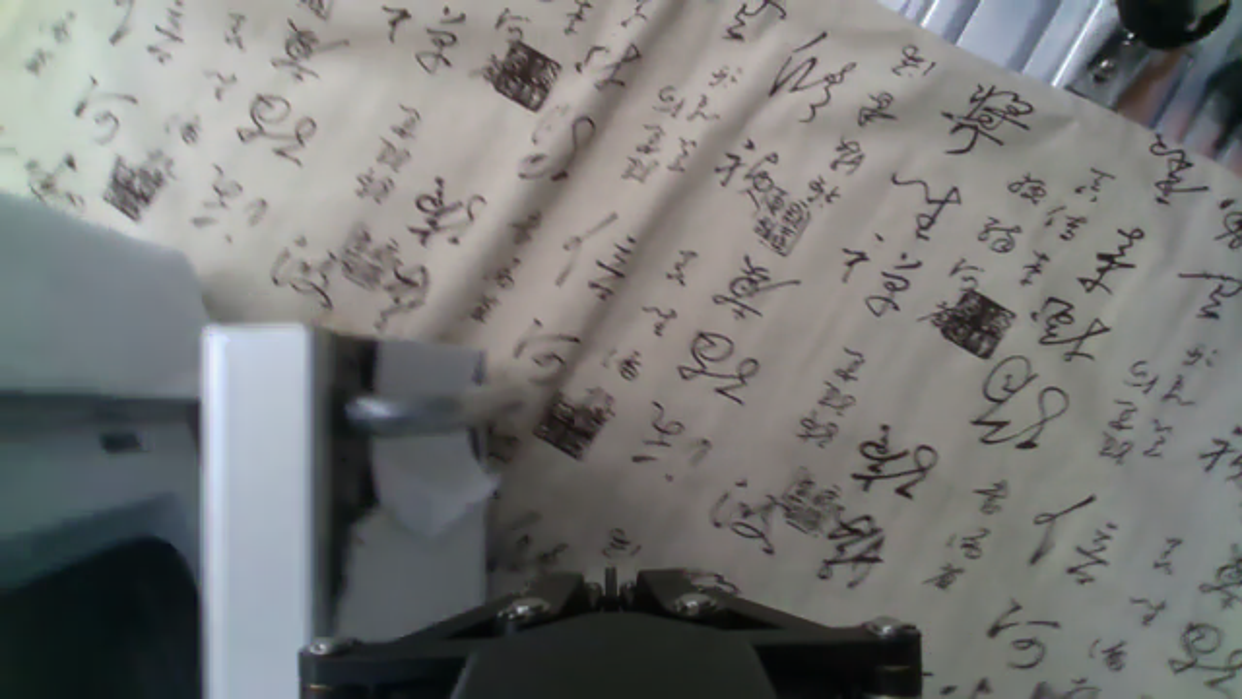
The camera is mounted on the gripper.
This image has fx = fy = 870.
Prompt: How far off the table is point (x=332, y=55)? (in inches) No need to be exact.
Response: 0

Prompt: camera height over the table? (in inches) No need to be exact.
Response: 19

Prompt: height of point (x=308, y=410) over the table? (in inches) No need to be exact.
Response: 10

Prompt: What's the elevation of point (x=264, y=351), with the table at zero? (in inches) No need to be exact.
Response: 10

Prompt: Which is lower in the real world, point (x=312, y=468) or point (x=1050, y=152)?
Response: point (x=1050, y=152)

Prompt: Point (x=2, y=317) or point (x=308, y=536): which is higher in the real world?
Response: point (x=308, y=536)

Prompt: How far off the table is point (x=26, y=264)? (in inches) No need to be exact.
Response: 7

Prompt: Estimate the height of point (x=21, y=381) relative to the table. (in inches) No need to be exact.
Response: 8

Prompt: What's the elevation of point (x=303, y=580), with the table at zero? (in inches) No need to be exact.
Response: 10

